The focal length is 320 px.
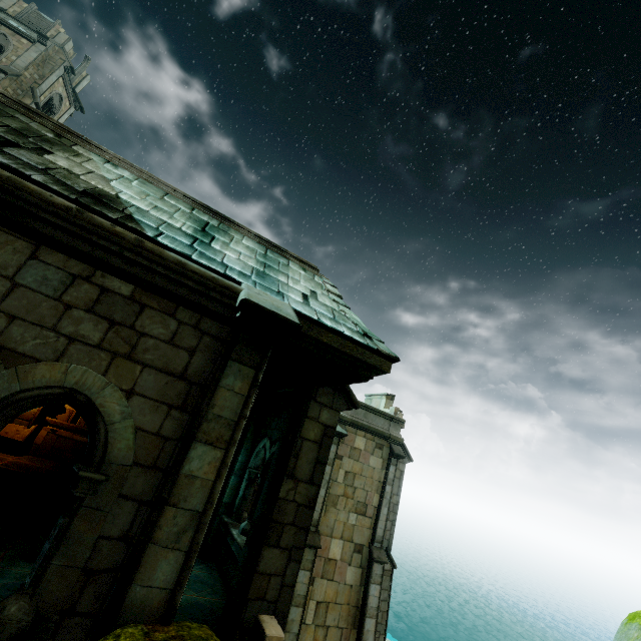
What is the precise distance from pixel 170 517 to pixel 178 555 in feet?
1.12

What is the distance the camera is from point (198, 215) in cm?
508

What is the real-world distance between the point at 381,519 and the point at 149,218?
1686cm

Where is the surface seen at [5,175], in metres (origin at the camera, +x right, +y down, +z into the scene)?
(-2.91, -1.34, 2.96)

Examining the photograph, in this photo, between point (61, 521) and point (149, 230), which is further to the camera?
point (149, 230)

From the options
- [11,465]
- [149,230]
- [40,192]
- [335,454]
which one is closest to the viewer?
[40,192]

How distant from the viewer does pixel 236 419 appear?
11.4ft

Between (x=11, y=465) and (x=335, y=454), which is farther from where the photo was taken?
(x=335, y=454)

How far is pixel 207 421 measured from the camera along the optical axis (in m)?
3.33

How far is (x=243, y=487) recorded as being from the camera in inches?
320

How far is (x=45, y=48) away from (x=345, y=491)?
129 feet

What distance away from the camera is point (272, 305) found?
12.1 ft

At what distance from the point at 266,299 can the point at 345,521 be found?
15.0 m

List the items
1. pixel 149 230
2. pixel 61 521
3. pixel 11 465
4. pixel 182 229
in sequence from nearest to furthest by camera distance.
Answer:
pixel 61 521 → pixel 149 230 → pixel 182 229 → pixel 11 465

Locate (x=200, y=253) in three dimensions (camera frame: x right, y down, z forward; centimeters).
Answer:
(-156, -87, 417)

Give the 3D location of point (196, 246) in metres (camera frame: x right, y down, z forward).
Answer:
(-1.64, -0.98, 4.25)

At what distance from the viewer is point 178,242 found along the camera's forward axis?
4.07 m

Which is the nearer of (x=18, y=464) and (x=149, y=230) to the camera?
(x=149, y=230)

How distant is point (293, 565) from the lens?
5.43 m

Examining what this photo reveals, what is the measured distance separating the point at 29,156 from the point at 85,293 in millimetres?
1989

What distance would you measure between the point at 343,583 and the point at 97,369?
52.6ft

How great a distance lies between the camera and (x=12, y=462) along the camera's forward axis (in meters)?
10.1

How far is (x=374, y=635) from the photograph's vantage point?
13781 mm
